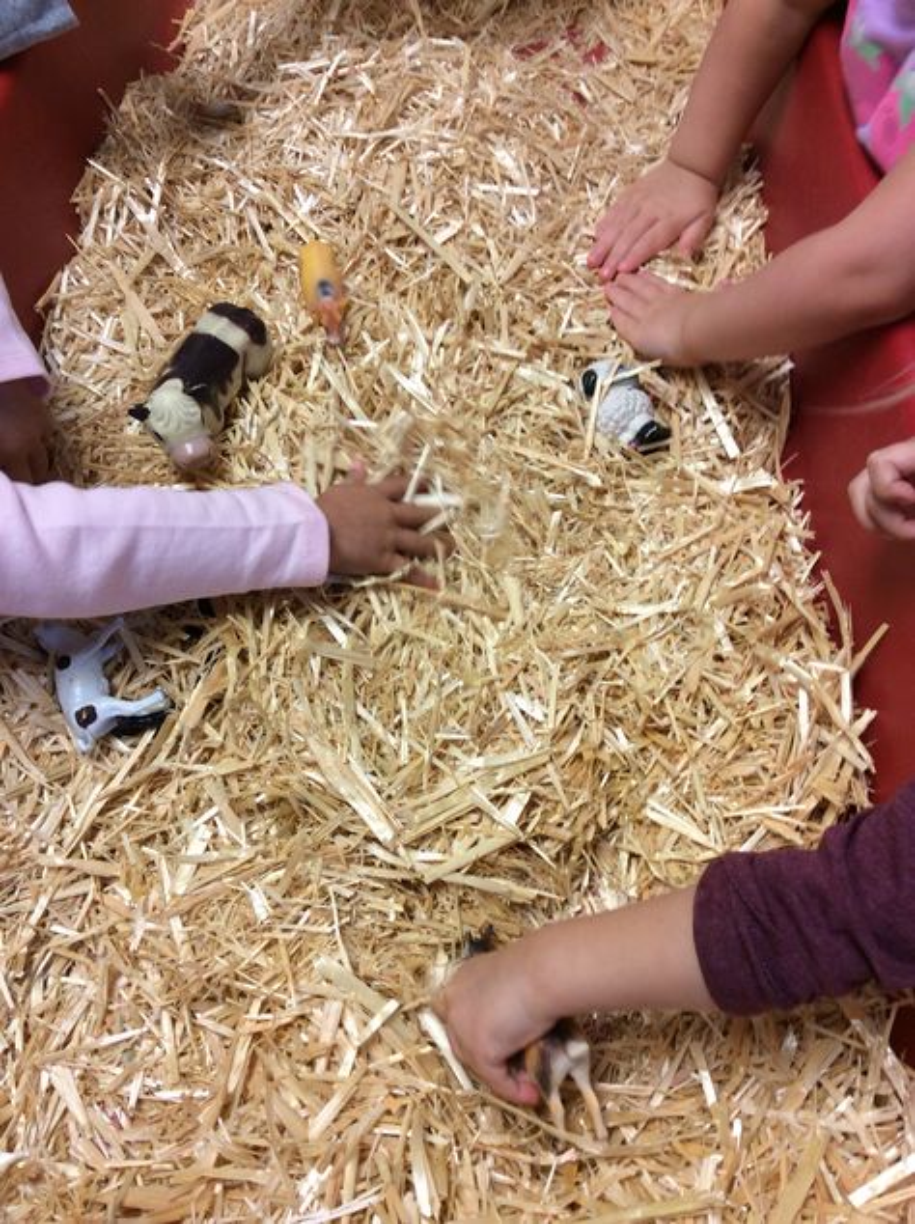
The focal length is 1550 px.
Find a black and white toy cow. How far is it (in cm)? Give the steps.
Position in the image: (205, 383)
Opposite edges: (165, 448), (248, 309)
Size in the image = √((248 - 165)² + (448 - 309)²) = 162 px
Actual size ≈ 9.8 cm
Distance from the camera = focal length × actual size / size in the image = 1550 × 9.8 / 162 = 93.8 cm
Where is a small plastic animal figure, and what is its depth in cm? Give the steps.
Position in the image: (553, 1055)
Opposite edges: (479, 935), (603, 1138)
Size in the image = √((603 - 479)² + (1138 - 935)²) = 238 px
Actual size ≈ 12.2 cm
Distance from the camera = focal length × actual size / size in the image = 1550 × 12.2 / 238 = 79.5 cm
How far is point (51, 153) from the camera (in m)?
1.039
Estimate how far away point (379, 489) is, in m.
0.935
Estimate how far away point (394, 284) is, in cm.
102.6
